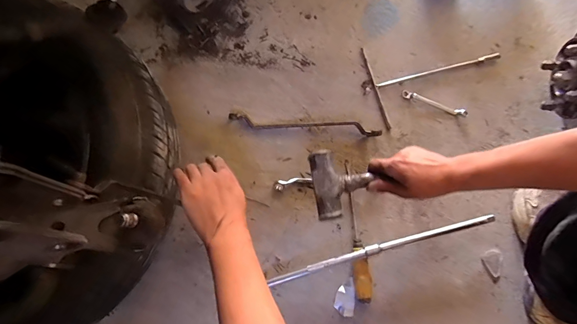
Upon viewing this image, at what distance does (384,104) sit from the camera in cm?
69.6

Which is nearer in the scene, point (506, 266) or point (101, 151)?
point (101, 151)

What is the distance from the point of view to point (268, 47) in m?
0.72

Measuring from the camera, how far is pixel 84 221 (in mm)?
330

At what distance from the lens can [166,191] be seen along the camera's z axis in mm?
512

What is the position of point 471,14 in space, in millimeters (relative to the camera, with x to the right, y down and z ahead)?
(413, -333, 753)

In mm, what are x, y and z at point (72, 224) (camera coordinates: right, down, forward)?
(-208, 60, 322)

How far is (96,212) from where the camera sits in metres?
0.34

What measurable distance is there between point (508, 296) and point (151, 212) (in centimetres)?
64.5

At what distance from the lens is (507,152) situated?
1.410 feet

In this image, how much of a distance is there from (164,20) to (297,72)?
1.030 feet

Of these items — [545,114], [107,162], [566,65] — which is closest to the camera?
[107,162]

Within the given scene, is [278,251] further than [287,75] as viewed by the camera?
No

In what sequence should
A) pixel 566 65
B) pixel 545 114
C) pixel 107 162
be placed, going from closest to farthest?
1. pixel 107 162
2. pixel 566 65
3. pixel 545 114

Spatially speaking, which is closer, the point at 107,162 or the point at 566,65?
the point at 107,162

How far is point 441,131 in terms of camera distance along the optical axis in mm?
692

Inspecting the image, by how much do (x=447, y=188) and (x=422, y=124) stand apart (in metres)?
0.25

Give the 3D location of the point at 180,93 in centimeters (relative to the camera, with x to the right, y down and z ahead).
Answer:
(-22.1, -14.0, 68.6)

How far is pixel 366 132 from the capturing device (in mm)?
658

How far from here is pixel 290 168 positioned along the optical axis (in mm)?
662

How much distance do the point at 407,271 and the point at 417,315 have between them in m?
0.08

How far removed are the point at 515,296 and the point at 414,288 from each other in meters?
0.19

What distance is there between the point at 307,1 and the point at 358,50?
165 mm
